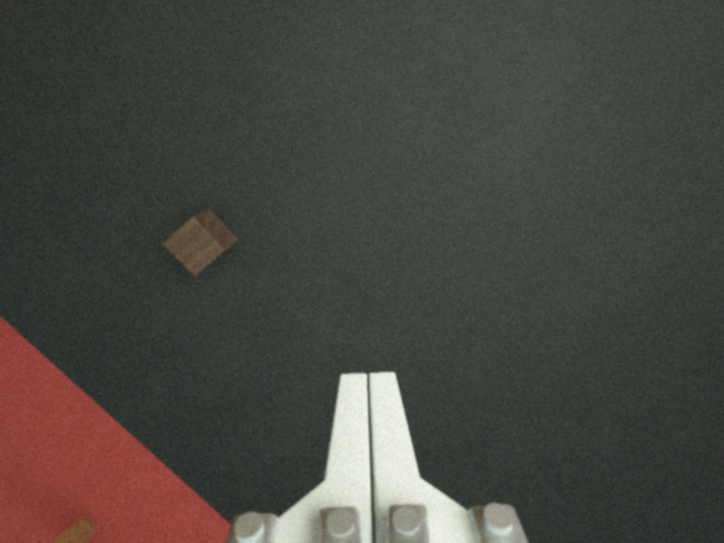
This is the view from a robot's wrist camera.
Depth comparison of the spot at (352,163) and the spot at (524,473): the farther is the spot at (524,473).
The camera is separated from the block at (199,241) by 29.5 cm.
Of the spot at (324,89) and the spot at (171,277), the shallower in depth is the spot at (324,89).
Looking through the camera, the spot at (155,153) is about 30.6 cm away.
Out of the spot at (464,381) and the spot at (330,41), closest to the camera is the spot at (330,41).
